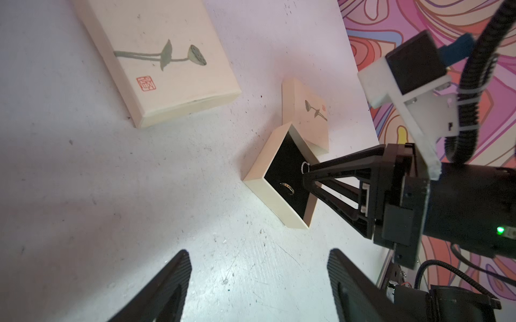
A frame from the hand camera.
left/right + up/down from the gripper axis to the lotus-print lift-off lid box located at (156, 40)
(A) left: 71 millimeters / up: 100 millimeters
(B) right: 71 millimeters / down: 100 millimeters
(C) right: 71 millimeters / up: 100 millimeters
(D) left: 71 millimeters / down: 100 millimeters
(A)

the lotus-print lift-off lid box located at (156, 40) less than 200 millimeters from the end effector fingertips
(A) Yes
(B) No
(A)

